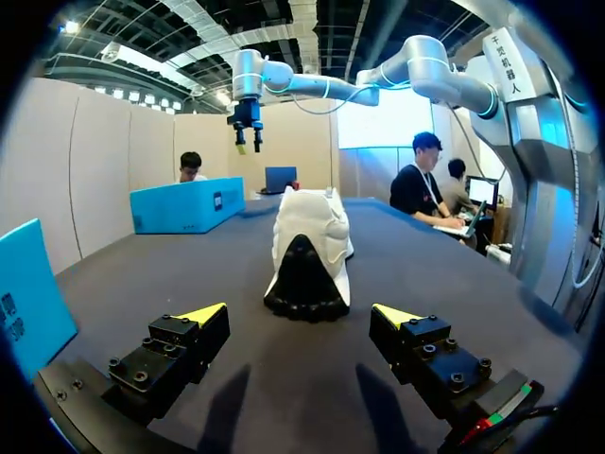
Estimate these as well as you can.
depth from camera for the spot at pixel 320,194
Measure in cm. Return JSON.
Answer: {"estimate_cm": 17.7}
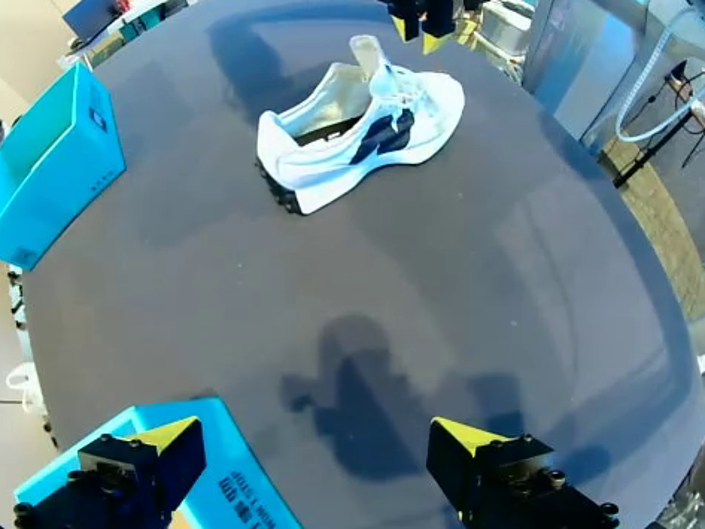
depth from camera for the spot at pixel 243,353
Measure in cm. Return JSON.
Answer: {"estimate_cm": 31.3}
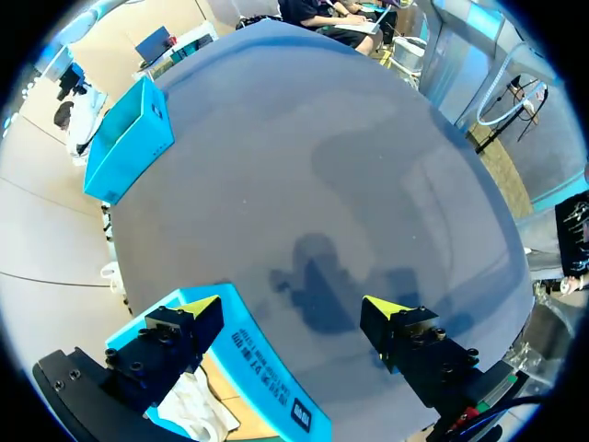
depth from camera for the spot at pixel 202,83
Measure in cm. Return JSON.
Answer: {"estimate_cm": 48.4}
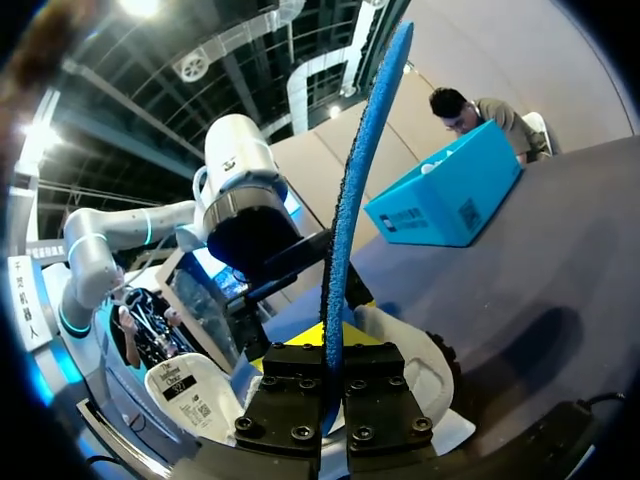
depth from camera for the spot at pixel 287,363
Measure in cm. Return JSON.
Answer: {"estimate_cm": 7.1}
